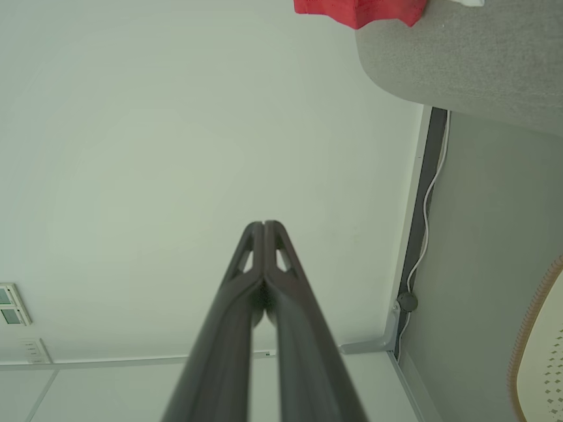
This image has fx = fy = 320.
How far off is point (547, 229) from whoever took this picture? In m, please.
Answer: Roughly 0.540 metres.
What's nearer the camera in this picture, point (548, 59) or point (32, 350)?
Answer: Point (548, 59).
Distance from camera: which is greater, point (167, 359) or point (486, 366)?
Answer: Point (167, 359).
Guess how far point (130, 355) is from the lens. In m, please.
Answer: Roughly 1.047 metres.
Work out how far point (100, 340) is from the camera's viewpoint. In m, please.
Answer: Roughly 0.990 metres.
Not the pixel distance, the real one: how far is point (130, 355) from point (167, 359)? In m, please.
Answer: Roughly 0.141 metres.
